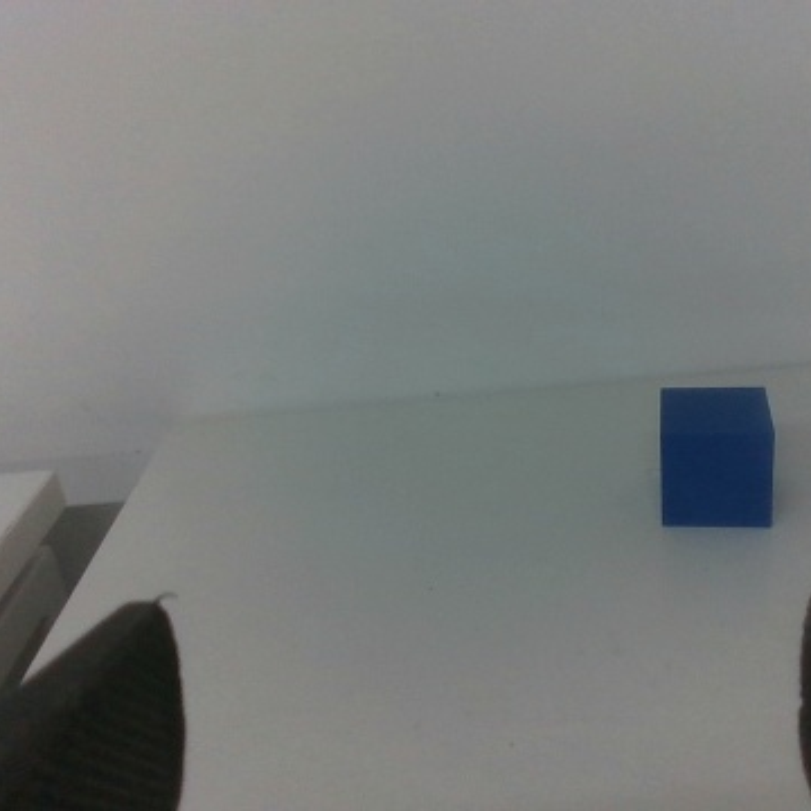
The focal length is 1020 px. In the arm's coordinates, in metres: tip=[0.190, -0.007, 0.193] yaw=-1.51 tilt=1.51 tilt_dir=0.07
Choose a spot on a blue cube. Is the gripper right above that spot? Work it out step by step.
Blue cube: at (717, 456)
Going straight down, the gripper lands: below the picture
Offset right in the picture ≈ 0.104 m
Offset up in the picture ≈ 0.319 m
Picture right, in the arm's axes = (cos(yaw), sin(yaw)) = (cos(-1.51), sin(-1.51)) = (0.061, -0.998)
Picture up, in the arm's axes = (-sin(yaw), cos(yaw)) = (0.998, 0.061)
Move = offset right × picture right + offset up × picture up = 0.104 × (0.061, -0.998) + 0.319 × (0.998, 0.061) = (0.325, -0.084) m
New position = tip + move = (0.190, -0.007) + (0.325, -0.084) = (0.515, -0.091) m
Length of the move = √(0.325² + (-0.084)²) = 0.336 m
Lined up (within 0.02 m)? 0.336 ≥ 0.02, so no
